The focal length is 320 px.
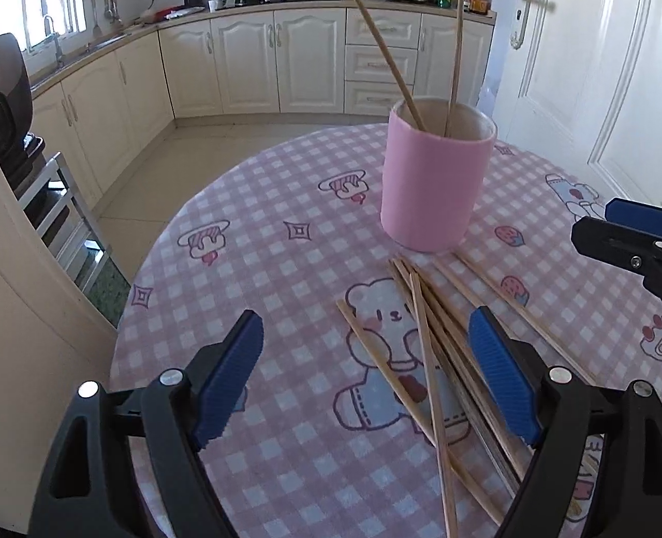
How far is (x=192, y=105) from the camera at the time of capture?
1803 mm

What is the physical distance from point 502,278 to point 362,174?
18.3 centimetres

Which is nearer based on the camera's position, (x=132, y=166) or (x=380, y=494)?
(x=380, y=494)

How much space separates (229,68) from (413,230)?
1.898m

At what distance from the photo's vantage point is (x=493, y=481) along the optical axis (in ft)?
0.480

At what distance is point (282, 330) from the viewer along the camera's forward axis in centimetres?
22.4

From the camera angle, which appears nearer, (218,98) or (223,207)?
(223,207)

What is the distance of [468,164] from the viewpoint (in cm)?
19.4

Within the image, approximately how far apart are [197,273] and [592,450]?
33.7 centimetres

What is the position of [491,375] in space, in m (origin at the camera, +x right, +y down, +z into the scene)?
(0.051, 0.037, 0.091)

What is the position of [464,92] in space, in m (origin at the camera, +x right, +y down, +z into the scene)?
(0.767, -1.016, 1.541)

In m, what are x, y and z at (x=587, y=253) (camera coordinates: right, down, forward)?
(0.117, -0.003, 0.113)

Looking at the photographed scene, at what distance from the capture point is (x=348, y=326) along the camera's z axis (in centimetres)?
22.4

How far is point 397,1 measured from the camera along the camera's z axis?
127.1 centimetres

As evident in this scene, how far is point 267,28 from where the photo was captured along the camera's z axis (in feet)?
4.526

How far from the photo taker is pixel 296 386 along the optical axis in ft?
0.650

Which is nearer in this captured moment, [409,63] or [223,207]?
[223,207]

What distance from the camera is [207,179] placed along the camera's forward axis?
1.509 metres

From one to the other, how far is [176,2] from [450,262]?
2713mm

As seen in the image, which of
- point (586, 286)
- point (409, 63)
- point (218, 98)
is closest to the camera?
point (586, 286)

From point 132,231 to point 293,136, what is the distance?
1.051 m

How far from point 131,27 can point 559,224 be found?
2745 millimetres

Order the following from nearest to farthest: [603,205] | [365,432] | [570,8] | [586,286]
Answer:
[365,432], [586,286], [603,205], [570,8]
